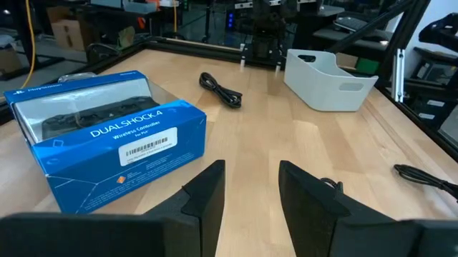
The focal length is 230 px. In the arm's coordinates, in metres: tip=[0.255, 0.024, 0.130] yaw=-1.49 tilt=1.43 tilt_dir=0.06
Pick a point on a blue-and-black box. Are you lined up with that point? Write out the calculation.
Blue-and-black box: at (107, 150)
Where the gripper would land if it went straight down: below the image
Offset right in the image ≈ -0.118 m
Offset up in the image ≈ 0.093 m
Image right, in the arm's axes = (cos(yaw), sin(yaw)) = (cos(-1.49), sin(-1.49)) = (0.081, -0.997)
Image up, in the arm's axes = (-sin(yaw), cos(yaw)) = (0.997, 0.081)
Move = offset right * image right + offset up * image up = -0.118 * (0.081, -0.997) + 0.093 * (0.997, 0.081) = (0.083, 0.125) m
New position = tip + move = (0.255, 0.024) + (0.083, 0.125) = (0.338, 0.149) m
Length of the move = sqrt(0.083^2 + 0.125^2) = 0.150 m
Lined up (within 0.02 m)? 0.150 >= 0.02, so no
